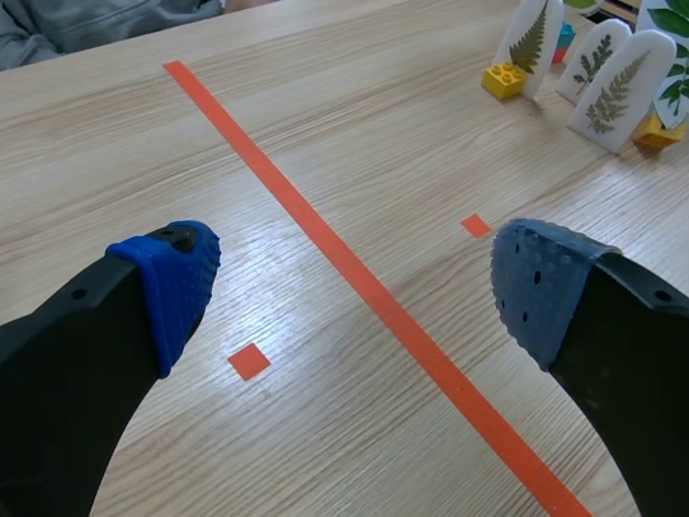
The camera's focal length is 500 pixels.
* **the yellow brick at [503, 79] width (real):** 4.3 centimeters
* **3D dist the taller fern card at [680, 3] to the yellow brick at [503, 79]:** 15.9 centimeters
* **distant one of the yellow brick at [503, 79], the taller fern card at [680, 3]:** The yellow brick
